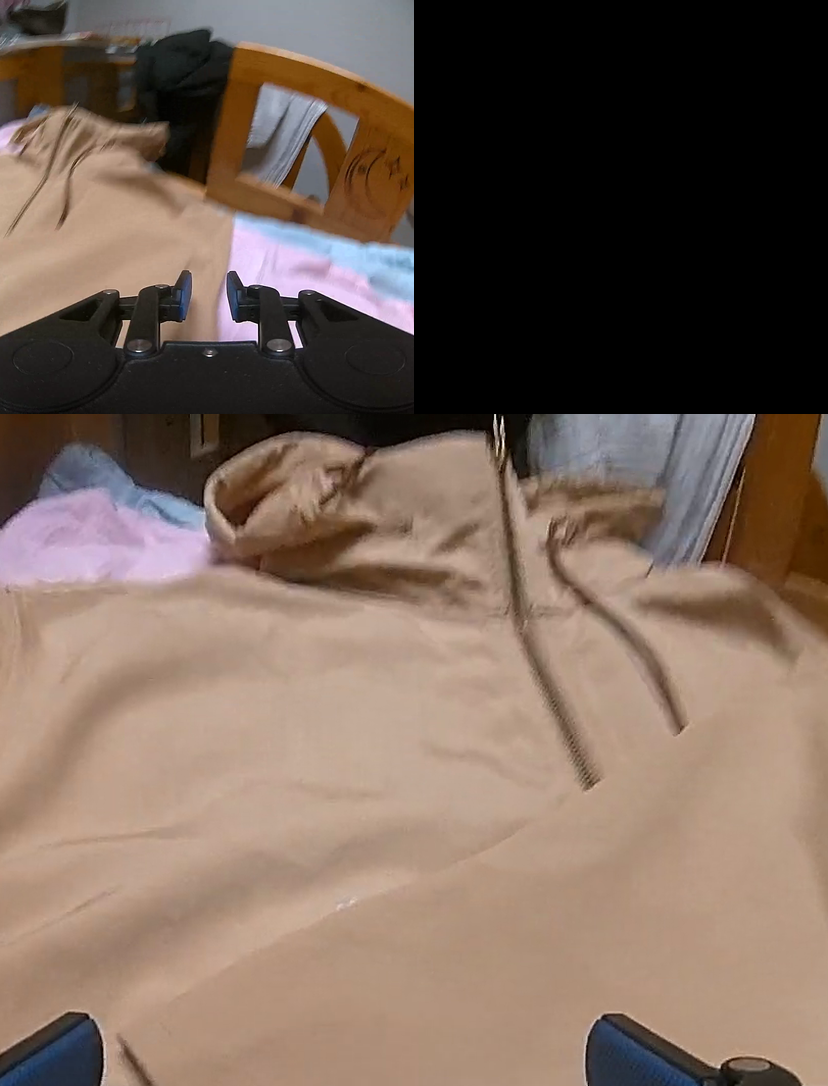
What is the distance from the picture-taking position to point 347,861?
0.748ft

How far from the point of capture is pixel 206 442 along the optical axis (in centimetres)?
88.1

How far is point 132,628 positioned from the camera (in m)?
0.287

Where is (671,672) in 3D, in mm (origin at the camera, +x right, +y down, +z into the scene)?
(124, -39, 350)

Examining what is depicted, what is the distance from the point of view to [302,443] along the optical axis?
412 millimetres

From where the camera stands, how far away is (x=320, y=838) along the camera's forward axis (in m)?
0.232

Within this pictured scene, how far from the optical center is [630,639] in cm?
37.1

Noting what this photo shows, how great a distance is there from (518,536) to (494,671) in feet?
0.338

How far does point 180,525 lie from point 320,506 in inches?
4.85

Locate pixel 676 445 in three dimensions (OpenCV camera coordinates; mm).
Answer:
(333, -390, 862)

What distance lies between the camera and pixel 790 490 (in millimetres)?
503

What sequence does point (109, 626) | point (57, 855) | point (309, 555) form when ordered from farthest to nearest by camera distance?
point (309, 555)
point (109, 626)
point (57, 855)

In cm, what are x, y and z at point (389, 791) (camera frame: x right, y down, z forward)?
(-0.8, 1.4, 26.1)

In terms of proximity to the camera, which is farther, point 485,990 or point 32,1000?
point 485,990

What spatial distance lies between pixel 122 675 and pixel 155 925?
0.396ft

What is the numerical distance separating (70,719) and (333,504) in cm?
19.9

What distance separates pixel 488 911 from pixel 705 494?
0.852 meters

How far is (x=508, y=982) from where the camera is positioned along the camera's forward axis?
0.200 m

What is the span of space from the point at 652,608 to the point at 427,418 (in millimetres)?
447

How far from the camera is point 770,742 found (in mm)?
303

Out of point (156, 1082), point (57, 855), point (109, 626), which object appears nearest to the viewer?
point (156, 1082)

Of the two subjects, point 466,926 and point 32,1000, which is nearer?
point 32,1000
